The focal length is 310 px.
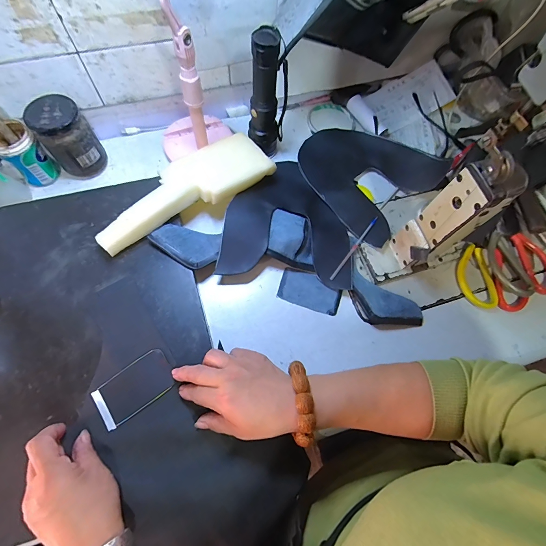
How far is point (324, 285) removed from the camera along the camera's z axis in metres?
0.433

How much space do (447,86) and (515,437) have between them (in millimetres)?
560

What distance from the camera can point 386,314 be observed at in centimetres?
41.3

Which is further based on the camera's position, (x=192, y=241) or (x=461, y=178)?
(x=192, y=241)

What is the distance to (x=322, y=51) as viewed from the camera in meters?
0.507

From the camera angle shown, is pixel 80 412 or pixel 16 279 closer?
pixel 80 412

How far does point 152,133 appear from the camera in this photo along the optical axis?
528 mm

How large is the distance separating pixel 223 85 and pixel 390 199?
33.0 cm

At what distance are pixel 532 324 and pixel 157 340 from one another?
0.502m

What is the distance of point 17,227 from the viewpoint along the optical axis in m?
0.422

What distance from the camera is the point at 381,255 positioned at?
17.61 inches

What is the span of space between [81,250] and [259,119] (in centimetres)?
30.9

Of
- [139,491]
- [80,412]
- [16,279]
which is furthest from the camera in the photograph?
[16,279]

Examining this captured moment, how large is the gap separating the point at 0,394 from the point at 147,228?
251mm

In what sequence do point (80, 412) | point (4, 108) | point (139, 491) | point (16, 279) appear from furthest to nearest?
point (4, 108) → point (16, 279) → point (80, 412) → point (139, 491)

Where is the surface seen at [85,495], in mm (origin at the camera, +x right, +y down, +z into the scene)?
(-164, 195, 270)

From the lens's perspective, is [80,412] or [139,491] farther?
[80,412]

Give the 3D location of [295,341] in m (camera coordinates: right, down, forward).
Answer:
(0.030, 0.090, 0.408)

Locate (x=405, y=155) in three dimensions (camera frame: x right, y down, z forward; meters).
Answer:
(0.217, -0.192, 0.504)

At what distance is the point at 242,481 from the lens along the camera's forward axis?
0.316 metres

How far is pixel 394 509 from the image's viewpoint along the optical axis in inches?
8.81

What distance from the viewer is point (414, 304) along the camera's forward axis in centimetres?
43.0
